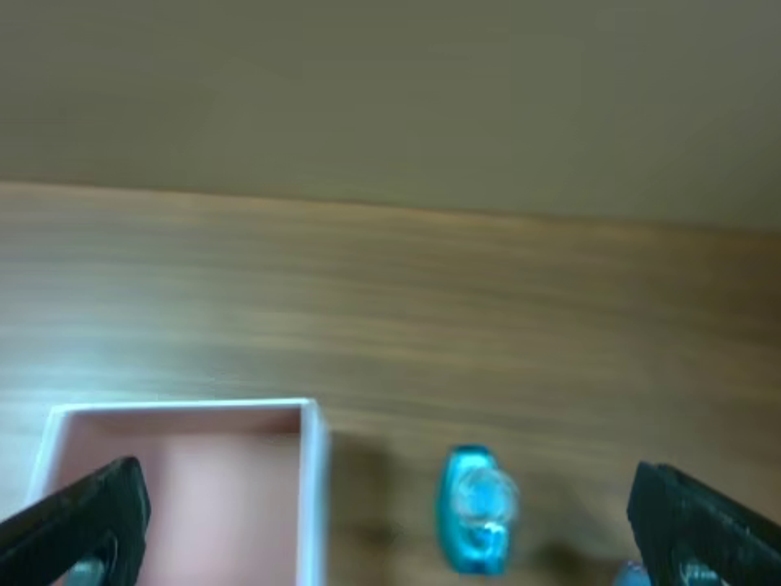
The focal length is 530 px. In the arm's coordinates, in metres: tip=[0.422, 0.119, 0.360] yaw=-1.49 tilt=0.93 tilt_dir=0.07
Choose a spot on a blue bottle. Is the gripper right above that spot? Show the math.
Blue bottle: at (477, 502)
Going straight down, the gripper lands at: (395, 556)
Gap right in the picture ≈ 0.045 m
Gap up in the picture ≈ 0.021 m
Picture right, in the arm's axes = (cos(yaw), sin(yaw)) = (cos(-1.49), sin(-1.49)) = (0.081, -0.997)
Picture up, in the arm's axes = (-sin(yaw), cos(yaw)) = (0.997, 0.081)
Move = gap right * picture right + gap up * picture up = 0.045 * (0.081, -0.997) + 0.021 * (0.997, 0.081) = (0.025, -0.043) m
Target = tip + move = (0.422, 0.119) + (0.025, -0.043) = (0.447, 0.076) m
Distance to move = sqrt(0.025^2 + (-0.043)^2) = 0.050 m
Lined up (within 0.02 m)? 0.050 >= 0.02, so no
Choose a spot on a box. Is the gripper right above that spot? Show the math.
Box: at (231, 454)
Going straight down, the gripper lands at: (395, 556)
Gap right in the picture ≈ -0.144 m
Gap up in the picture ≈ 0.078 m
Picture right, in the arm's axes = (cos(yaw), sin(yaw)) = (cos(-1.49), sin(-1.49)) = (0.081, -0.997)
Picture up, in the arm's axes = (-sin(yaw), cos(yaw)) = (0.997, 0.081)
Move = gap right * picture right + gap up * picture up = -0.144 * (0.081, -0.997) + 0.078 * (0.997, 0.081) = (0.066, 0.150) m
Target = tip + move = (0.422, 0.119) + (0.066, 0.150) = (0.488, 0.269) m
Distance to move = sqrt(0.066^2 + 0.150^2) = 0.164 m
Lined up (within 0.02 m)? 0.164 >= 0.02, so no
